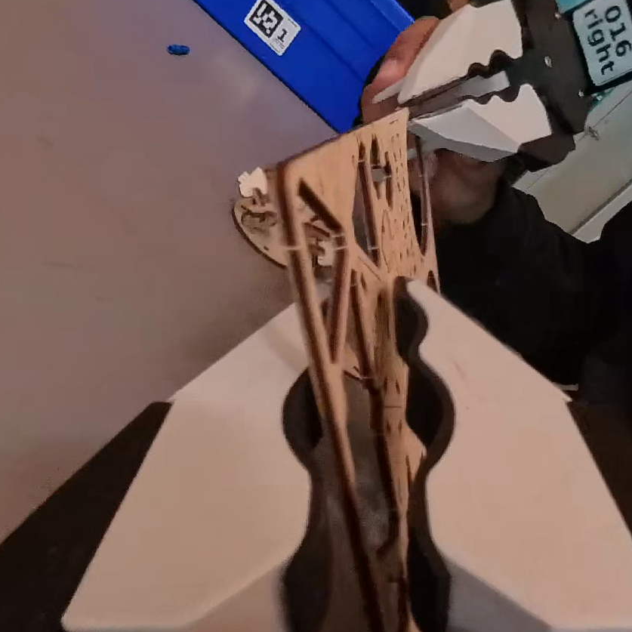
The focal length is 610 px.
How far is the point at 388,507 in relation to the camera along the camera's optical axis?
0.113 metres

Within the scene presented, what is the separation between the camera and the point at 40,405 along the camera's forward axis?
18.3 centimetres

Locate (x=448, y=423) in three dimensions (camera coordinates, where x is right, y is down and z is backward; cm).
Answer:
(2.1, 1.7, -9.1)

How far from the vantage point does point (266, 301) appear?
0.989 feet

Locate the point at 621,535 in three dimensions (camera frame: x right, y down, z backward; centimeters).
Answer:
(3.8, 2.7, -6.9)

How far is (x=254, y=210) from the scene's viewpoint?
31.4 centimetres

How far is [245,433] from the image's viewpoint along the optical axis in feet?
0.296

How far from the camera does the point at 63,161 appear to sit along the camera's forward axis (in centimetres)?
27.1

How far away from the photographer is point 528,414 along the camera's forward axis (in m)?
0.089

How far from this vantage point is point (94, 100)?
32.3 cm

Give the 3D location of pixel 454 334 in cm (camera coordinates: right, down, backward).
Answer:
(2.6, 0.4, -11.0)

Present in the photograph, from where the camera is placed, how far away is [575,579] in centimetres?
6.5
